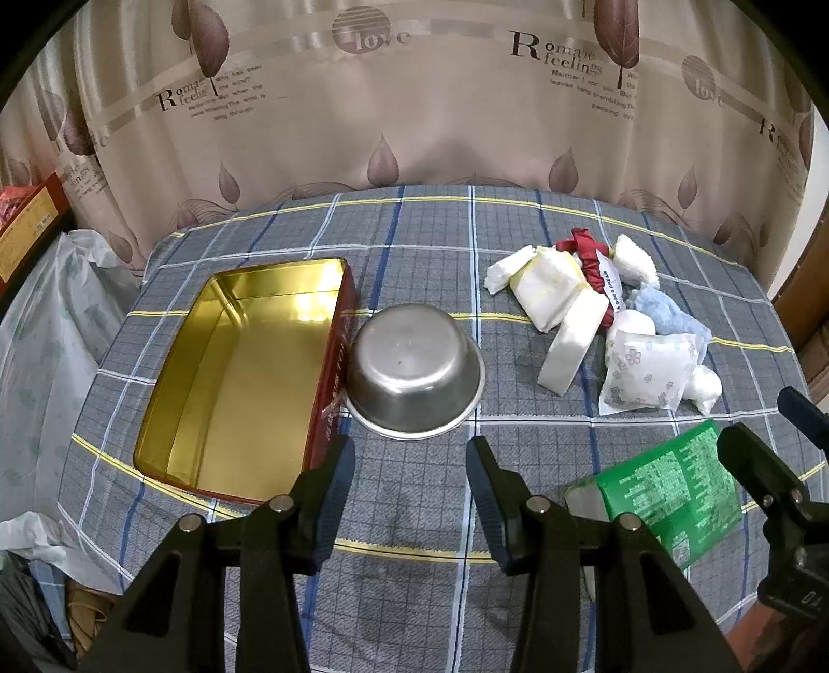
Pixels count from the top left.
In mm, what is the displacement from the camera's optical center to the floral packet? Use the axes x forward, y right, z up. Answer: (205, 194, -14)
